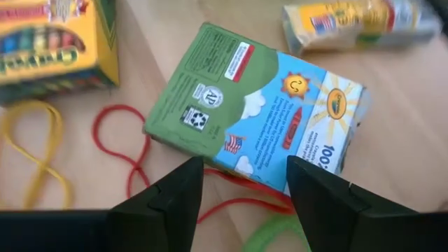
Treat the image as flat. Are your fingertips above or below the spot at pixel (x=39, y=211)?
Above.
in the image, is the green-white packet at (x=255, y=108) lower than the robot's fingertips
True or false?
False.
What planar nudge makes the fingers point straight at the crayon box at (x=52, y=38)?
4 in to the left, 2 in up.
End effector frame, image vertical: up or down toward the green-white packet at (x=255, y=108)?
Up.
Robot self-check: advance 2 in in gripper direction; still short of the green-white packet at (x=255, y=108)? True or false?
False.
